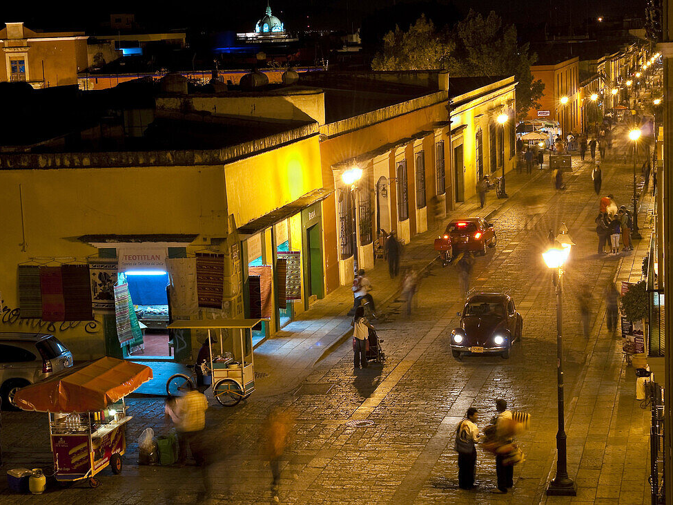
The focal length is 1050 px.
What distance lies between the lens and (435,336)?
25.5 meters

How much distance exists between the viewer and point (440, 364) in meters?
23.0

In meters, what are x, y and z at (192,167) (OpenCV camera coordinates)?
(-3.09, -1.82, 22.56)

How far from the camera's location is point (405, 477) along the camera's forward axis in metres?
16.4

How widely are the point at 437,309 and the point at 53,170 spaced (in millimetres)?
10992

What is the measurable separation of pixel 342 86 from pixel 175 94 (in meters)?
14.2

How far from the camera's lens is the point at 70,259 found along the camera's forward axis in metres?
23.1

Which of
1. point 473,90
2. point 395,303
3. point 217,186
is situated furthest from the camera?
point 473,90

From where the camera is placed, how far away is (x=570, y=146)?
68.7m

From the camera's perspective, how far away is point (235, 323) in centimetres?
2026

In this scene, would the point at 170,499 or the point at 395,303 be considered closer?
the point at 170,499

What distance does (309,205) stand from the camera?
89.8 ft

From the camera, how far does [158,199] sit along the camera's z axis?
74.6ft

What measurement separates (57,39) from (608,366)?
45864 mm

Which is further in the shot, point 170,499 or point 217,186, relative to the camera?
point 217,186

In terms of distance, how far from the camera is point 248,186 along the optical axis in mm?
24106

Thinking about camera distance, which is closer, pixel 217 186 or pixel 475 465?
pixel 475 465

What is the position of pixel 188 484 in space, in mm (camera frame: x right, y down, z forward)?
(-2317, 3622, 16422)

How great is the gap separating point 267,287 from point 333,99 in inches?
641

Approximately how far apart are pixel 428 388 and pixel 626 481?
6038 mm

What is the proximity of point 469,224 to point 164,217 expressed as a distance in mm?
14734

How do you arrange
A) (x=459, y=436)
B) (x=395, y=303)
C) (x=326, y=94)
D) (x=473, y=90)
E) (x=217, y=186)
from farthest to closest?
(x=473, y=90)
(x=326, y=94)
(x=395, y=303)
(x=217, y=186)
(x=459, y=436)

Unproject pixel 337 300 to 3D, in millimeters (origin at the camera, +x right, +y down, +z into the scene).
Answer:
(39, 1351, 29361)
